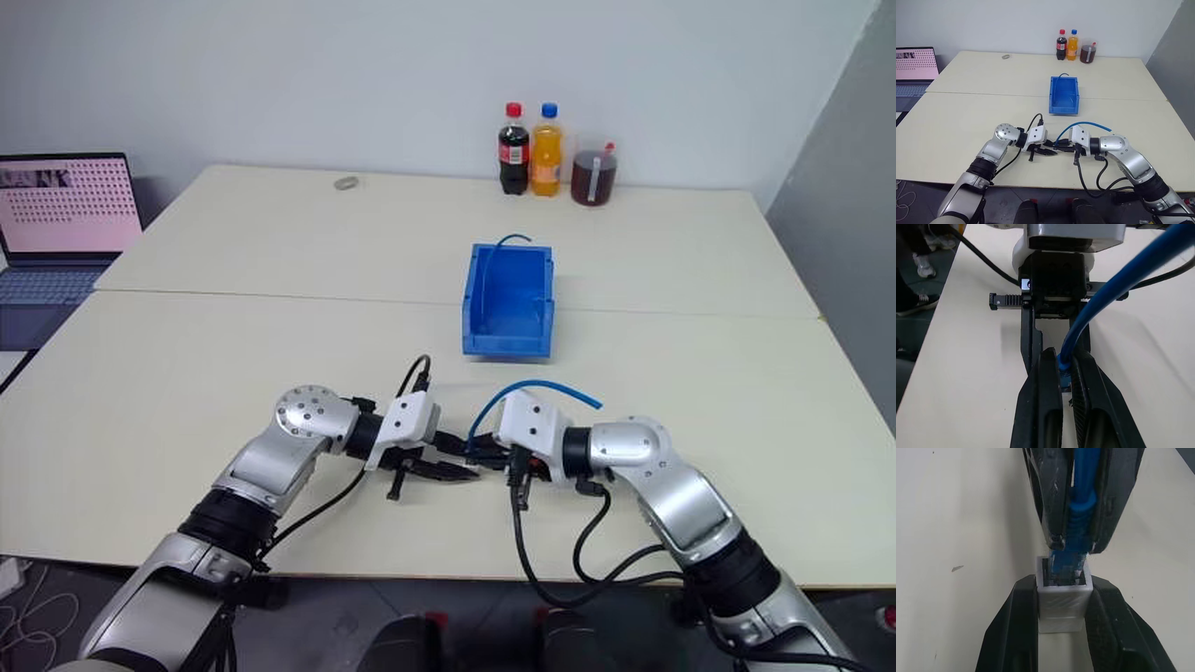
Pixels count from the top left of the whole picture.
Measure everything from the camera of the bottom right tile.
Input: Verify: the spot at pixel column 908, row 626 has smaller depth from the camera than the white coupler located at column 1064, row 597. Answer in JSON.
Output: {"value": false}
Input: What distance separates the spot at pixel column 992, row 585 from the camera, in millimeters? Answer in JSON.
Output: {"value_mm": 113}
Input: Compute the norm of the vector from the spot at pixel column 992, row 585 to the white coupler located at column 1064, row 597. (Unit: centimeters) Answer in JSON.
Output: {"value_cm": 4.6}
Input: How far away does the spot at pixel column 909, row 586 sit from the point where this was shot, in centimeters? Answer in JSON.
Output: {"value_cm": 11.3}
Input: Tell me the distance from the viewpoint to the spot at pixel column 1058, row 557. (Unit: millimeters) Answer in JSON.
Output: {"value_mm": 72}
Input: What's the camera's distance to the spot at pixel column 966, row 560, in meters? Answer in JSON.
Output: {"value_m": 0.122}
